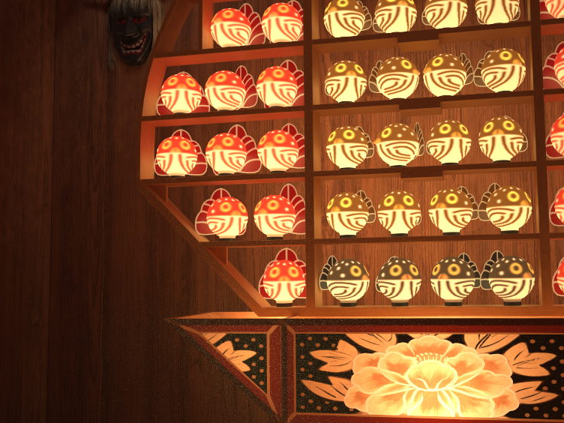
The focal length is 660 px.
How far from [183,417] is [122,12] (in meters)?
1.79

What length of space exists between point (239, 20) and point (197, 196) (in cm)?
91

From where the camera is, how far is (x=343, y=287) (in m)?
2.09

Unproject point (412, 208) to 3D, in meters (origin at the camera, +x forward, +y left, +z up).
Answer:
(2.06, -0.41, 0.01)

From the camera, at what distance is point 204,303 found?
2.91 metres

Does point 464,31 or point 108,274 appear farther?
point 108,274

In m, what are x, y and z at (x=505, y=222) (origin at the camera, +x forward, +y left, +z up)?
(1.97, -0.68, -0.03)

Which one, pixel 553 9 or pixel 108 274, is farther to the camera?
pixel 108 274

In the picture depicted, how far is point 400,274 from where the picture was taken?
6.68ft

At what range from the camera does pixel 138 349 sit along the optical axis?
9.78 ft

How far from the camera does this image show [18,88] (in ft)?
9.78

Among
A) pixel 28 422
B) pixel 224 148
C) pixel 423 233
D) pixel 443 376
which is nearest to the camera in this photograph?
pixel 443 376

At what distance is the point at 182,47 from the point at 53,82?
2.14 ft

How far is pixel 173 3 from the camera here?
7.74ft

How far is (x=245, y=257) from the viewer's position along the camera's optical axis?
287cm

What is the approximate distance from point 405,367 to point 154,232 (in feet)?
4.86

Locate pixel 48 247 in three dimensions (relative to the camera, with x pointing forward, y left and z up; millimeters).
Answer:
(3134, 1054, -162)

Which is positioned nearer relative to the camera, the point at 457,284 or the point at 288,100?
the point at 457,284

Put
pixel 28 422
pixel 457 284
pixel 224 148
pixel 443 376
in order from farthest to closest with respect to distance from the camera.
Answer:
pixel 28 422
pixel 224 148
pixel 457 284
pixel 443 376

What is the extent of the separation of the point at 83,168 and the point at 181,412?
1.19 meters

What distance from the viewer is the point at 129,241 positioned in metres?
3.04

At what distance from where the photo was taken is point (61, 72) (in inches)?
126

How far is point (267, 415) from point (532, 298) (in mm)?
1185
